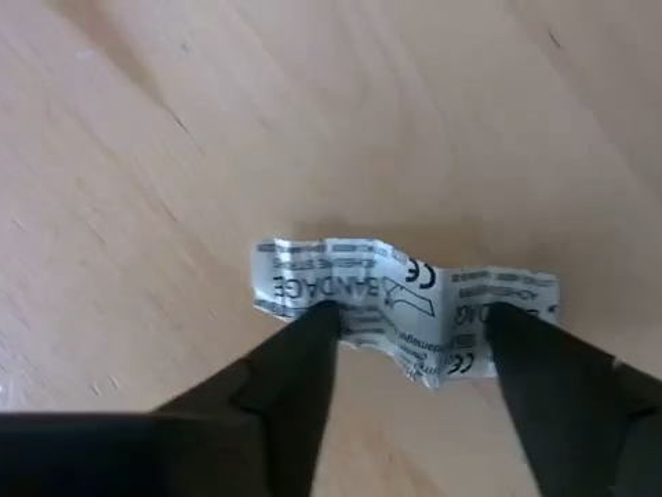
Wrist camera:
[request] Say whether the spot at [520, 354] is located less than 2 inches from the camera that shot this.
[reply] No.
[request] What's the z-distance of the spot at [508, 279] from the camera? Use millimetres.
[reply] It's about 86 millimetres away.
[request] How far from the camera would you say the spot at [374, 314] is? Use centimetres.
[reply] It's 9.0 centimetres away.
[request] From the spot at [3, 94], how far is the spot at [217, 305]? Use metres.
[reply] Looks like 0.055 metres.
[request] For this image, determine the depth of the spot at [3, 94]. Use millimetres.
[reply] About 88 millimetres.
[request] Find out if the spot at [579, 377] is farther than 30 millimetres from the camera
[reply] Yes.
